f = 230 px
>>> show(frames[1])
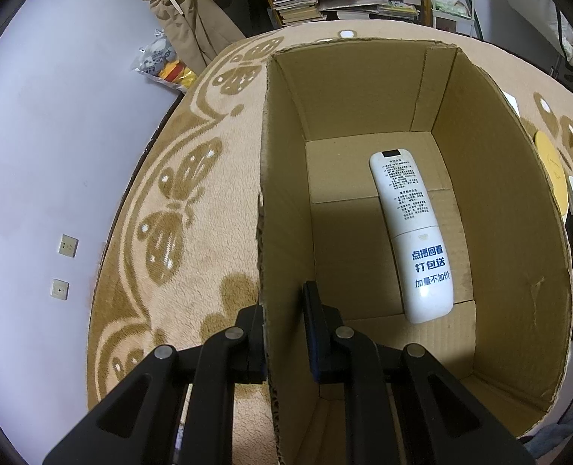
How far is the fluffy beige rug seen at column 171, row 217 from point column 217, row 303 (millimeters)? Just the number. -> 131
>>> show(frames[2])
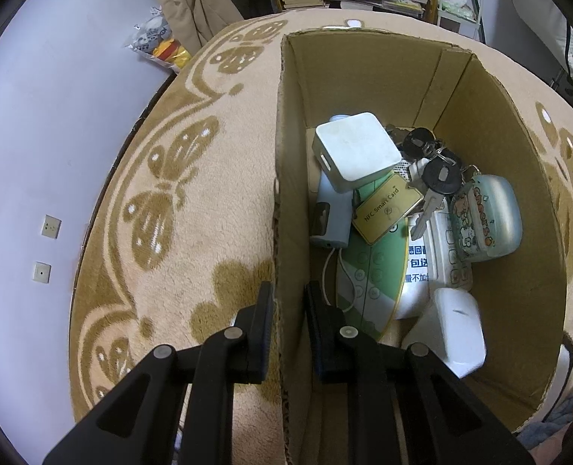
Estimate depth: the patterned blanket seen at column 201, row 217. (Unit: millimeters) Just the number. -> 218
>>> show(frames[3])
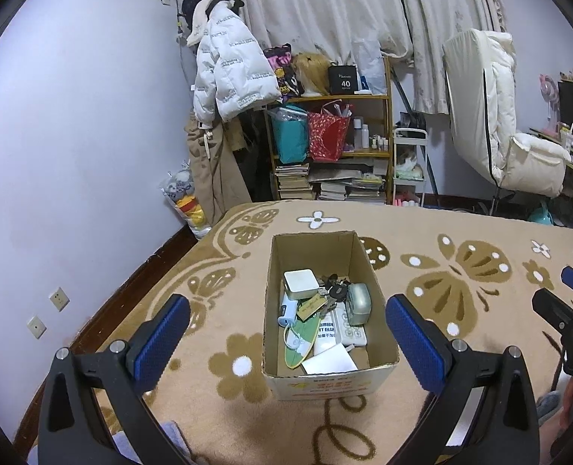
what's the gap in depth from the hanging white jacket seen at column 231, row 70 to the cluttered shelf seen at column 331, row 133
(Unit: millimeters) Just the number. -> 274
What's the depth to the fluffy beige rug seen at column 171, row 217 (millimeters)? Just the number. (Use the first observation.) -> 266
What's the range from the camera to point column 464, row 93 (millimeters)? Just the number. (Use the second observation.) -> 119
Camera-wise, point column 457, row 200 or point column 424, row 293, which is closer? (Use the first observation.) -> point column 424, row 293
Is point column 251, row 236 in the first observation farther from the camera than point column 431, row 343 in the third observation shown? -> Yes
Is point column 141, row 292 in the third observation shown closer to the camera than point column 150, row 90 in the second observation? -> No
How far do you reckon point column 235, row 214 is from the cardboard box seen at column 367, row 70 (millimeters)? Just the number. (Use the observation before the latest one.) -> 165
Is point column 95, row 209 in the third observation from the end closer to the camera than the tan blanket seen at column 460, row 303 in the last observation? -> No
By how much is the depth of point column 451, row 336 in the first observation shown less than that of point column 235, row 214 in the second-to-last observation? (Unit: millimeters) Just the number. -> 71
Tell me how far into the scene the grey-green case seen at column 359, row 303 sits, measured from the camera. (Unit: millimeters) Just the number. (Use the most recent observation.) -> 299
